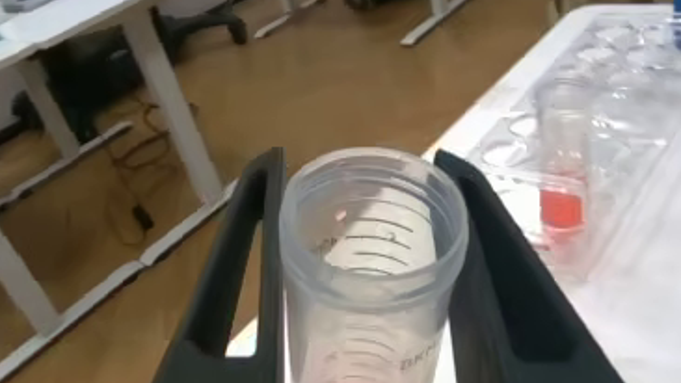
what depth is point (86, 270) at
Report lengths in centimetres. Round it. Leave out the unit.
180

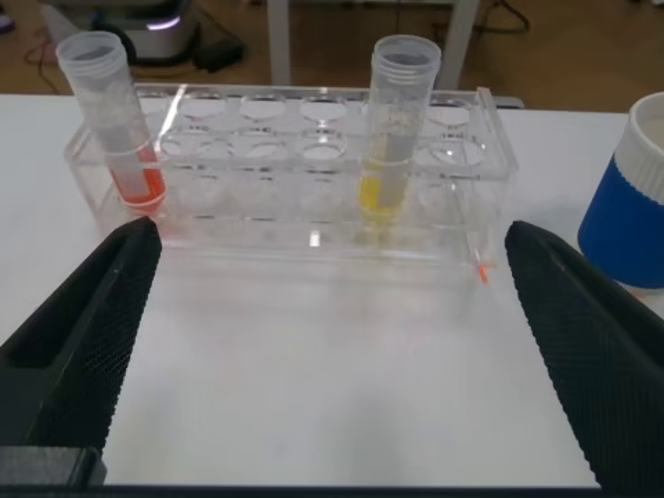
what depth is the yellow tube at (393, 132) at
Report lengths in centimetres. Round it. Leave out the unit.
22

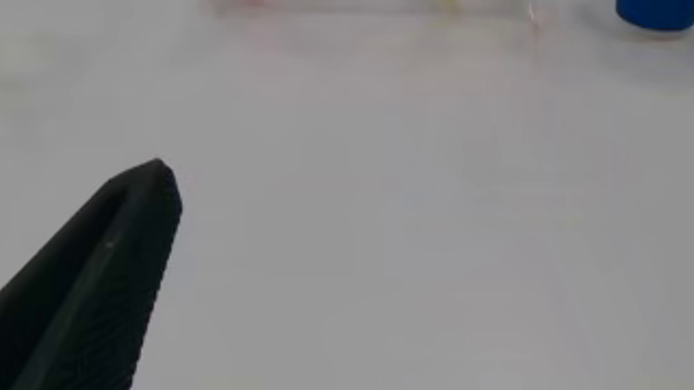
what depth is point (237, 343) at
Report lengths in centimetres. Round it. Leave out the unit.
30

